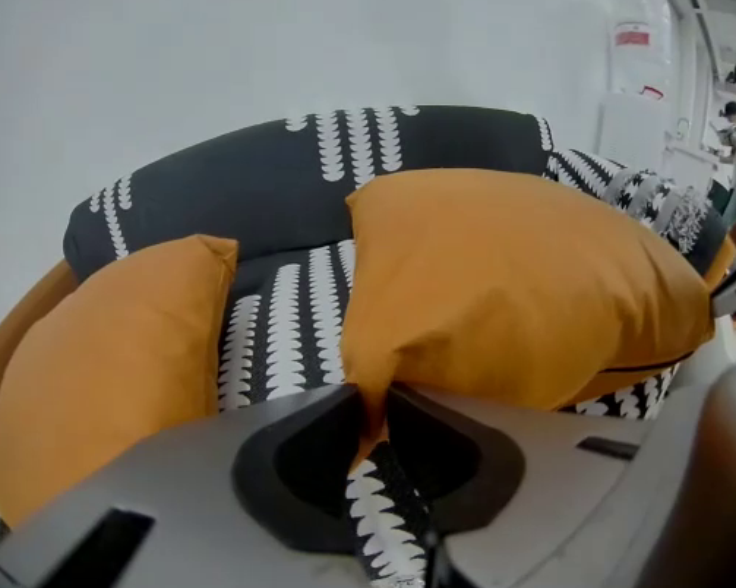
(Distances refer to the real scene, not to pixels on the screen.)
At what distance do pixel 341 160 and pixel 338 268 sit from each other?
227mm

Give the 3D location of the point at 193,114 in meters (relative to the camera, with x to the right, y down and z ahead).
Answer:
(-0.379, -0.385, 0.306)

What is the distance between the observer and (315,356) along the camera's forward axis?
9.68 inches

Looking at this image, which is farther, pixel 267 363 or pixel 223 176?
pixel 223 176

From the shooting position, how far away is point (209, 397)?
0.479ft

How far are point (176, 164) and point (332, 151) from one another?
34.1 cm

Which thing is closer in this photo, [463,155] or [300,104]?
[300,104]

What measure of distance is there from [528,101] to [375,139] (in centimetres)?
53.7

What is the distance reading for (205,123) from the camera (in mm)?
328

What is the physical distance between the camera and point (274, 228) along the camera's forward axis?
42.3 centimetres

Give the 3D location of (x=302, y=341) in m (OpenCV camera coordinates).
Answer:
(-0.081, 0.060, 0.264)

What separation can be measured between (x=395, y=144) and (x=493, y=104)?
351 millimetres

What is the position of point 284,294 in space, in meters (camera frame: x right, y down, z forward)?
(-0.136, 0.002, 0.344)

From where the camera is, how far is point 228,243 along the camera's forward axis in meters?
0.244

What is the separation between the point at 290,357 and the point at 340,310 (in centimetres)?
9.3

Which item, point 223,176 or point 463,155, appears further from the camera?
point 463,155

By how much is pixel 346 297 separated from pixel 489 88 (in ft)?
2.167

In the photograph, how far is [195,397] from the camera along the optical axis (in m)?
0.129

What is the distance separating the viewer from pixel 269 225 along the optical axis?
1.373 feet

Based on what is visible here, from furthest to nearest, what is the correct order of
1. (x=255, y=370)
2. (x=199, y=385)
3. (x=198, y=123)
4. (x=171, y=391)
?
(x=198, y=123) > (x=255, y=370) > (x=199, y=385) > (x=171, y=391)

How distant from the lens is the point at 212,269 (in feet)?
0.689

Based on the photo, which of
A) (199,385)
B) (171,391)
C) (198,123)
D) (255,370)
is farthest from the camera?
(198,123)

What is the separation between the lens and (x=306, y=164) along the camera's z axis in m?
0.386
